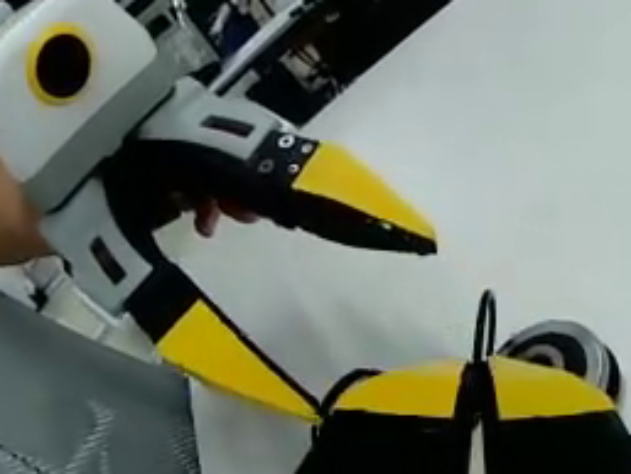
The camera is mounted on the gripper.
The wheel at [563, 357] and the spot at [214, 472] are 194 millimetres apart.
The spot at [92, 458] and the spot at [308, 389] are 136 millimetres apart.
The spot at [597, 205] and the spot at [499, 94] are 162 millimetres apart.
